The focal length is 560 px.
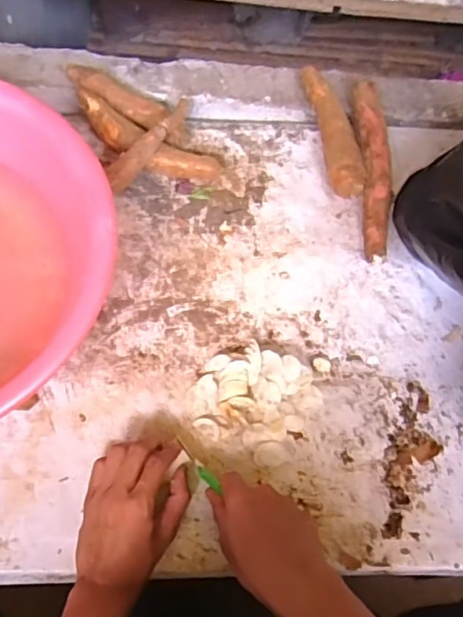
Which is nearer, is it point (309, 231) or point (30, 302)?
point (30, 302)

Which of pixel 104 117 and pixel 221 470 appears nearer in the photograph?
pixel 221 470

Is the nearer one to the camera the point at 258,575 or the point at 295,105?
the point at 258,575

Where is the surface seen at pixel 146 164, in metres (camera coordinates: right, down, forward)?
(-0.099, -0.167, 0.657)

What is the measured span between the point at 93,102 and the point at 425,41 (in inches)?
51.79

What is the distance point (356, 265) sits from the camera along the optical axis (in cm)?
66.4

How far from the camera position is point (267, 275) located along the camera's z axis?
64.7 centimetres

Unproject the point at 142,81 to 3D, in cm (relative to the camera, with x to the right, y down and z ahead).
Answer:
(-11.7, -29.5, 74.5)

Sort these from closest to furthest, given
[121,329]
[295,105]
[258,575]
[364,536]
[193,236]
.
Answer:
[258,575] < [364,536] < [121,329] < [193,236] < [295,105]

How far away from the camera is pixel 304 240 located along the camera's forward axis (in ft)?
2.212

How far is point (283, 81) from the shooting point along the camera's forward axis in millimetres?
781

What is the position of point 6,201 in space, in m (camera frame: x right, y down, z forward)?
(-0.248, -0.117, 0.611)

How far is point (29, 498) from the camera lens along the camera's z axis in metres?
0.503

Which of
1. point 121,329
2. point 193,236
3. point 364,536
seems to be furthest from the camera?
point 193,236

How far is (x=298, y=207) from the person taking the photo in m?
0.696

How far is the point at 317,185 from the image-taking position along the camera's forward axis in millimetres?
715

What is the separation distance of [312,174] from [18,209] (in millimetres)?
358

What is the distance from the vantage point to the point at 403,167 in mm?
744

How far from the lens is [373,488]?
54.4cm

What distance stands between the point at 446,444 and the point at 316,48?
1334 mm

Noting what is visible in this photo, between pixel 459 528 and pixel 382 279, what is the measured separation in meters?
0.281

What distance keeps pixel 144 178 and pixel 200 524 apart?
41.3 cm

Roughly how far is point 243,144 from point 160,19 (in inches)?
39.74
